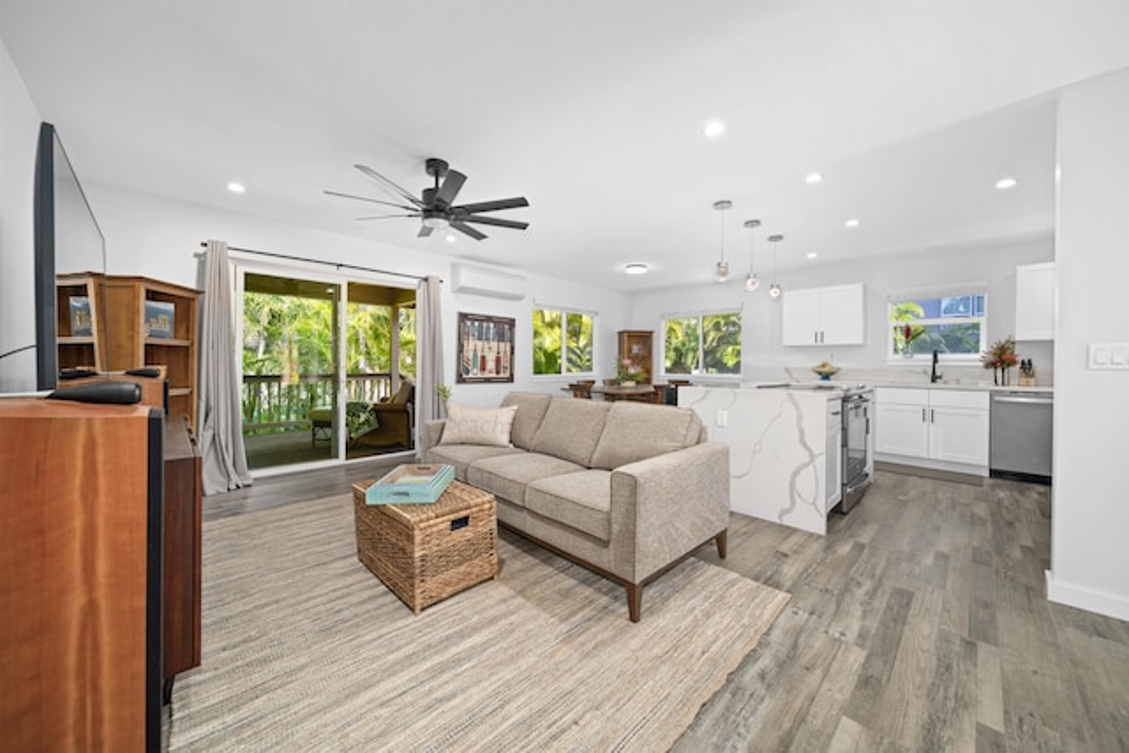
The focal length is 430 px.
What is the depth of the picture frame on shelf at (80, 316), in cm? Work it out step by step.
Opposite edges: (79, 295), (82, 336)
True span ≈ 15.4 cm
Span in pixels = √((82 - 79)² + (336 - 295)²) = 41 px
Distance from the camera = focal length × true span / span in pixels = 430 × 15.4 / 41 = 161.5 cm
